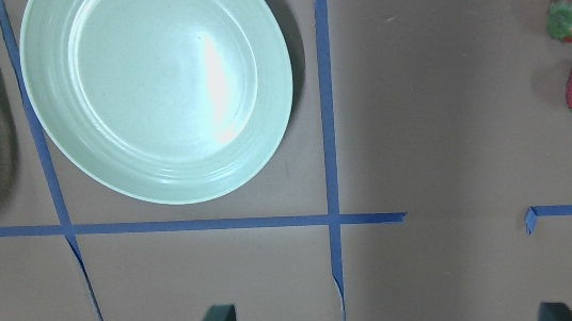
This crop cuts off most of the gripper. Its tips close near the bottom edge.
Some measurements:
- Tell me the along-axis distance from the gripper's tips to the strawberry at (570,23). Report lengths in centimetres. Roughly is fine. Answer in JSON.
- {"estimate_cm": 21}
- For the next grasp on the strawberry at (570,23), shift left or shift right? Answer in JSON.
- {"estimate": "right"}
